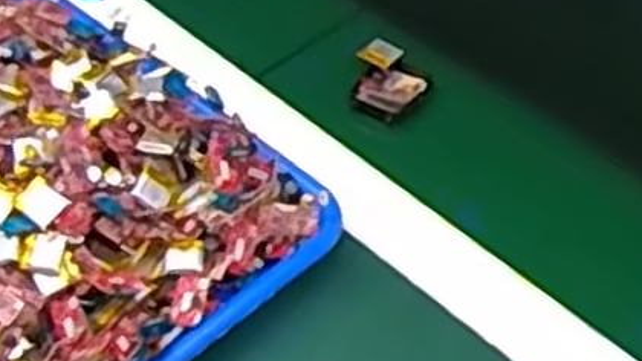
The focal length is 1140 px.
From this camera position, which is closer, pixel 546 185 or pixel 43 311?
pixel 43 311

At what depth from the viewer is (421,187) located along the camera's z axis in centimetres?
63.4

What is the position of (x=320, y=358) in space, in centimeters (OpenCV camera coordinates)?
(0.0, 8.6, 54.8)

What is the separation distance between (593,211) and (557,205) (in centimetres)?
1.8

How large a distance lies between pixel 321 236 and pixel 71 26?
19.8cm

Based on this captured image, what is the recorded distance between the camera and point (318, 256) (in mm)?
563

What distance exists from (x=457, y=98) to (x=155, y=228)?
0.647 feet

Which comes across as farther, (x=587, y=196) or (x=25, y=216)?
(x=587, y=196)

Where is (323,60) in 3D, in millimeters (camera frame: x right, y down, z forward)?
(1, -71, 677)

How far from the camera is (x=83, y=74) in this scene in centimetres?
59.9

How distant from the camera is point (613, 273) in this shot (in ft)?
1.93

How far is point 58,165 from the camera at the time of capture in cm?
54.7

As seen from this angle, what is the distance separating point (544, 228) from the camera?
0.59 m

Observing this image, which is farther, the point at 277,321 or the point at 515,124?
the point at 515,124

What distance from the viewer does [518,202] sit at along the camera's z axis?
1.981 ft

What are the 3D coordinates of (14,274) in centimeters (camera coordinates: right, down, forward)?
(-14.3, 4.4, 52.3)

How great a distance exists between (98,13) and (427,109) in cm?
22.6

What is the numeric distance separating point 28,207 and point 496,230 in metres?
0.24

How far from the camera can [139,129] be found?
58.5 centimetres

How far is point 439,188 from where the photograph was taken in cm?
62.6

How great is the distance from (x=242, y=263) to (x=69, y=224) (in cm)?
8.8
